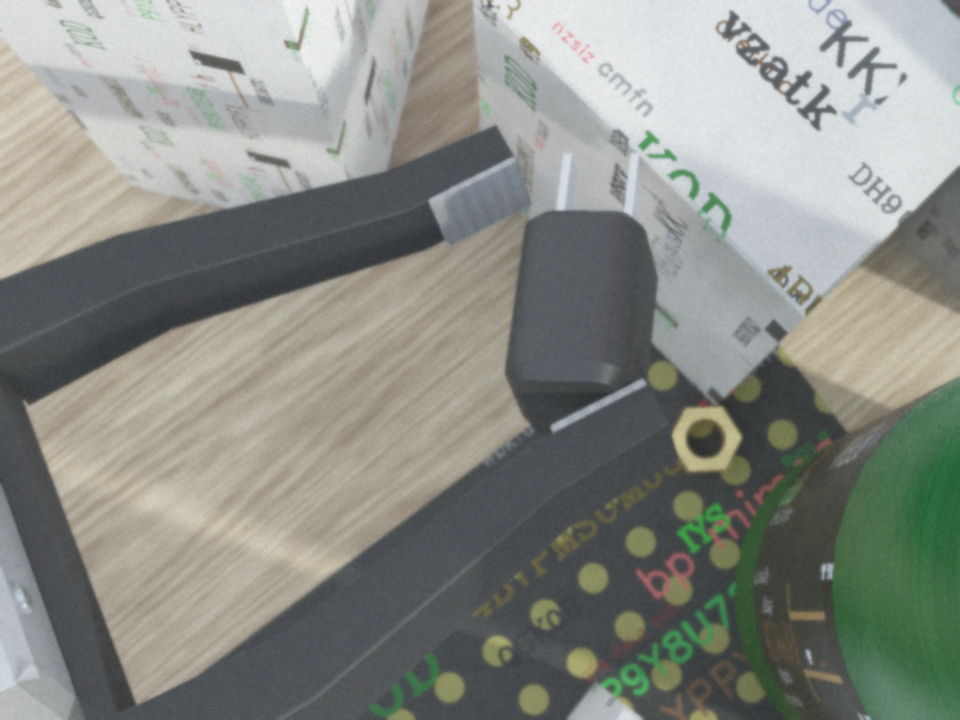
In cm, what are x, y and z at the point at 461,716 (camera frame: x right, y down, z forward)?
(-0.5, 9.2, 50.8)

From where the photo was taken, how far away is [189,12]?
1.110ft

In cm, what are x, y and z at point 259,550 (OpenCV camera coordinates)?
(-5.8, 5.0, 51.4)

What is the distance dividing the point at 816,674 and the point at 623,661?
119mm

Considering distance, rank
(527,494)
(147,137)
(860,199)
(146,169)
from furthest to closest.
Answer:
1. (146,169)
2. (147,137)
3. (860,199)
4. (527,494)

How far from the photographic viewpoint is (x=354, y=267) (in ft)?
1.237

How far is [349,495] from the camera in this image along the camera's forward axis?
1.693 feet

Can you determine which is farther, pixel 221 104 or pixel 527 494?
pixel 221 104

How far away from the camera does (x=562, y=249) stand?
1.136ft

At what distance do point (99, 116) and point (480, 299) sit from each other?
122 mm

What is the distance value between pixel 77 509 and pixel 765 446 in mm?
181

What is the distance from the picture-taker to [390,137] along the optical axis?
51.6 centimetres

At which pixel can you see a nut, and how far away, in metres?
(725, 431), 0.508 metres

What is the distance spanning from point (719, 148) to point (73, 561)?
5.51 inches

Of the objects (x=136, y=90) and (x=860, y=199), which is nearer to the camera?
(x=860, y=199)

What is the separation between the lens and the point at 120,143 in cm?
47.0

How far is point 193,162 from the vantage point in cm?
47.2

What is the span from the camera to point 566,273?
34.4 centimetres
